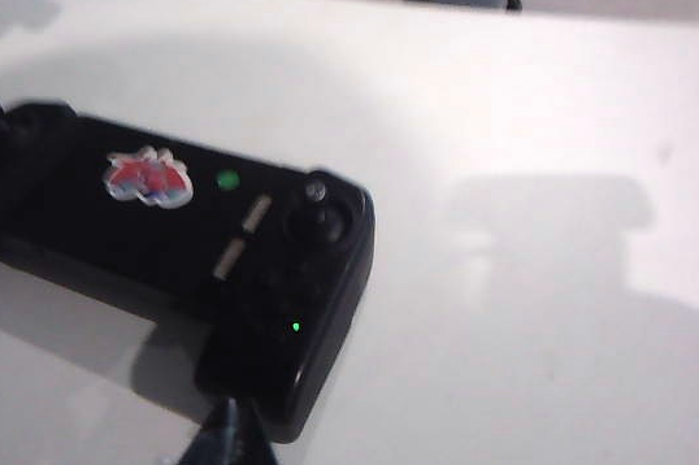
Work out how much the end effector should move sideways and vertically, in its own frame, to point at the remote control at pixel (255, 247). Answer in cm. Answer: left 0.8 cm / down 6.8 cm
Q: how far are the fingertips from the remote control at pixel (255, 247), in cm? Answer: ~14.4 cm
